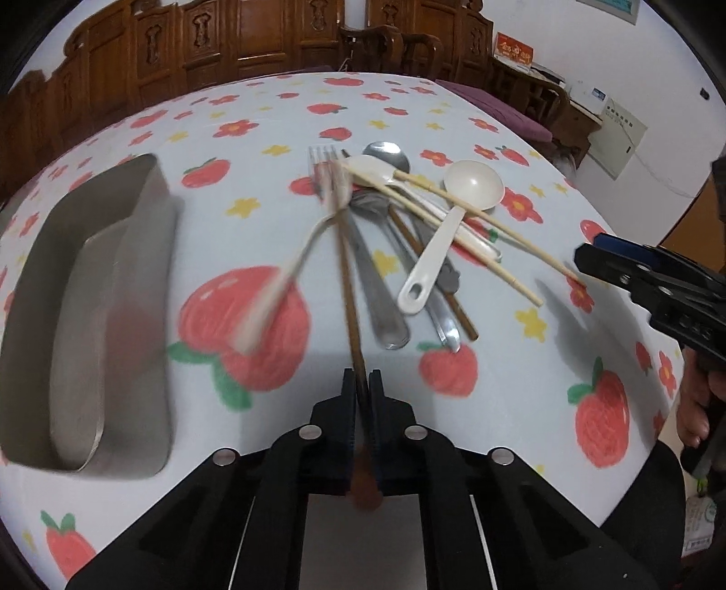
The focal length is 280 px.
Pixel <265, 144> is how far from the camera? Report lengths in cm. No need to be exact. 24 cm
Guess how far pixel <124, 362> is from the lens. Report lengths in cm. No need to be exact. 8 cm
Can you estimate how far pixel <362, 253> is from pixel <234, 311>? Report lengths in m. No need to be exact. 0.08 m
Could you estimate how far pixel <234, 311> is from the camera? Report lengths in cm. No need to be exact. 14 cm
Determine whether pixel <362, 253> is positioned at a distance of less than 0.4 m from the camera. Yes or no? Yes
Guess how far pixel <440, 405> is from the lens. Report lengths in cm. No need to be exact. 13 cm
